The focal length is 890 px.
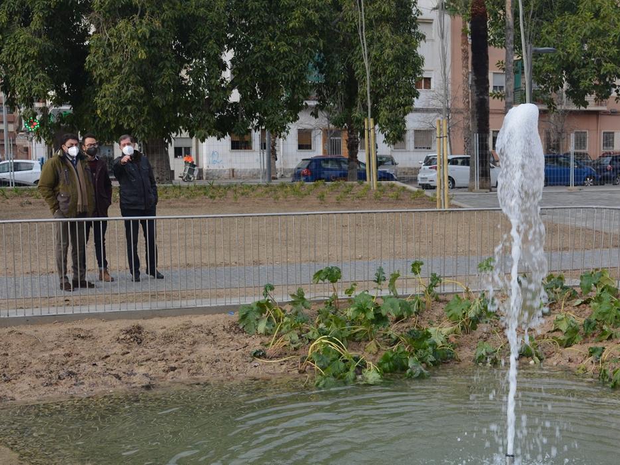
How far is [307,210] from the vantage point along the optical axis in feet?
65.9

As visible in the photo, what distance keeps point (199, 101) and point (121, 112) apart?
3.74 meters

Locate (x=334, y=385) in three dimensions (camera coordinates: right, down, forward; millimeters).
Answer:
(205, 1273, 7450)

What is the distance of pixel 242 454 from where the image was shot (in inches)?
225

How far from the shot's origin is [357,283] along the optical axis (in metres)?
10.3

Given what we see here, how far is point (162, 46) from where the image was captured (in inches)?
1022

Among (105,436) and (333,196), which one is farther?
(333,196)

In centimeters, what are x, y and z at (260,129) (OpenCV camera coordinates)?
(-167, -349, 3043)

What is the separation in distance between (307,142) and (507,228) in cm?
4324

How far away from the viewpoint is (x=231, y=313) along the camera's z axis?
9301 mm

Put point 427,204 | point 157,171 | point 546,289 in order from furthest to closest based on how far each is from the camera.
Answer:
point 157,171, point 427,204, point 546,289

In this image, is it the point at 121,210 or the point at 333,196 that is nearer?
the point at 121,210

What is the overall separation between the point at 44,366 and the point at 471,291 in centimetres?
460

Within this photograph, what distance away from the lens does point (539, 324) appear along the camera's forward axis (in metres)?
8.92

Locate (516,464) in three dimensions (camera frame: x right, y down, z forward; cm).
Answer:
(130, 146, 562)

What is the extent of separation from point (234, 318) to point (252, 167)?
131 ft

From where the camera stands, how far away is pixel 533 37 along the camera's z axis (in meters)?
35.4

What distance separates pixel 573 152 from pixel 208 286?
25.8 metres

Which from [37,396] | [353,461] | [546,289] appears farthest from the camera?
[546,289]

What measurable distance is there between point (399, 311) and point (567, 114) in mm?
50630

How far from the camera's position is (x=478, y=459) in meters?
5.68

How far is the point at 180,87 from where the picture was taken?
91.6ft

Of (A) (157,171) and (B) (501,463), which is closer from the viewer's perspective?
(B) (501,463)
